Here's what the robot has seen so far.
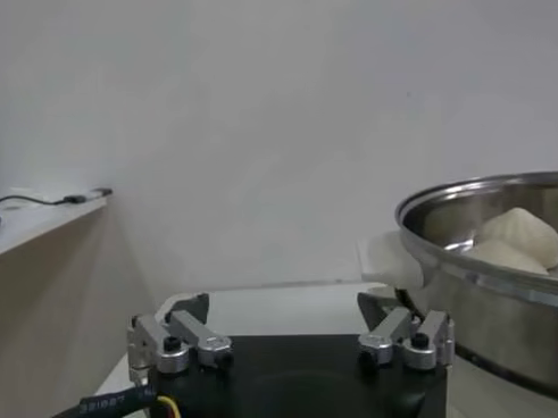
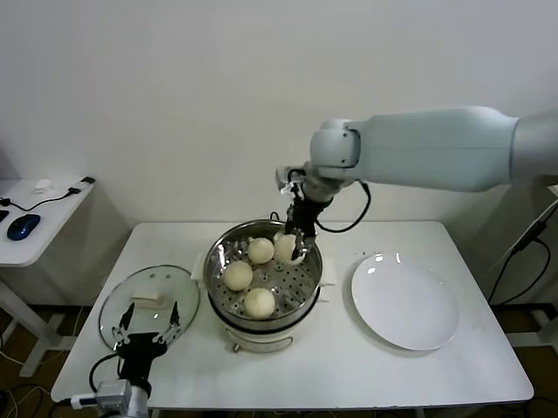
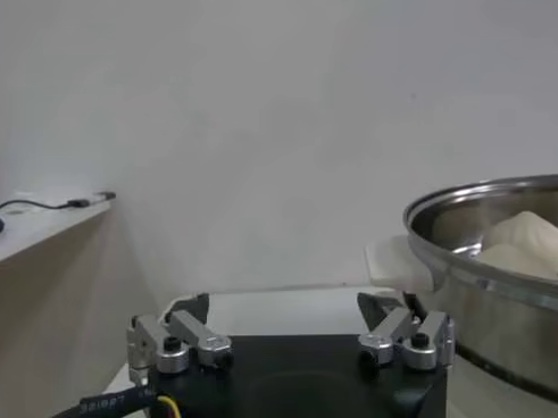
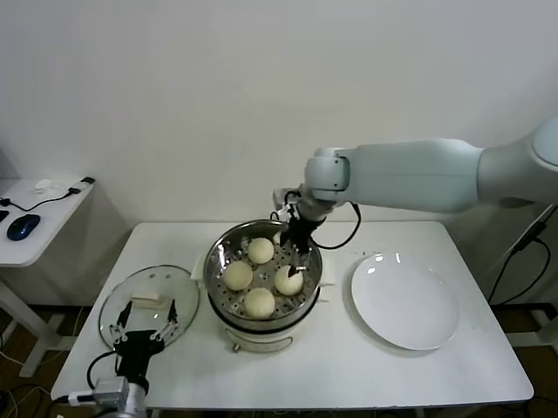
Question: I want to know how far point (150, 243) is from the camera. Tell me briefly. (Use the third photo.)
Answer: The depth is 72.4 centimetres.

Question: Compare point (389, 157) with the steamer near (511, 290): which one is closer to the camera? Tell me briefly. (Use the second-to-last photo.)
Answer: That's the steamer near (511, 290).

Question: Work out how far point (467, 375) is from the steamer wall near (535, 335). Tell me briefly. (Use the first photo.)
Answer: Best guess: 6.4 centimetres.

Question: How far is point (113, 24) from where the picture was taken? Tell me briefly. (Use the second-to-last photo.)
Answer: Estimated at 63.3 centimetres.

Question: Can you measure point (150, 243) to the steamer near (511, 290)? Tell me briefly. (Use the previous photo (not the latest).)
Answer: roughly 63.8 centimetres

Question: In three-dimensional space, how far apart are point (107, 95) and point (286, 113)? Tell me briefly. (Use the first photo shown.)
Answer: About 33.0 centimetres apart.

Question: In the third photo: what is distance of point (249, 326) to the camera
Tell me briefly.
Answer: 59.6 centimetres.

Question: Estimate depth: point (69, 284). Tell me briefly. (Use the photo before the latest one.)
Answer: Maybe 76.9 centimetres.

